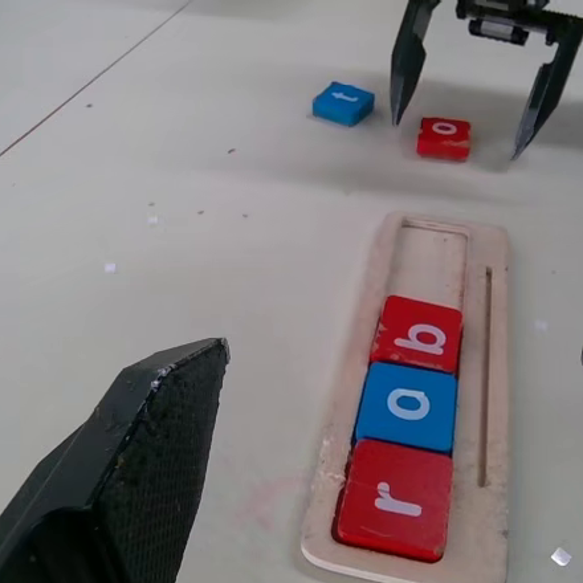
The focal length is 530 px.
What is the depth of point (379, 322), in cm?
20.1
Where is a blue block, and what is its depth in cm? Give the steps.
Pixel: (407, 407)
Opposite edges: (362, 399), (454, 414)
Size in pixels = √((454 - 362)² + (414 - 399)²) = 93 px
Physical size ≈ 3.1 cm
Distance = focal length × physical size / size in pixels = 530 × 3.1 / 93 = 17.7 cm
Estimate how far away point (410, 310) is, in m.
0.20
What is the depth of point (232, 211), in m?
0.25
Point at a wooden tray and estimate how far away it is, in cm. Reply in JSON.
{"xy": [436, 261], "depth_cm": 23.5}
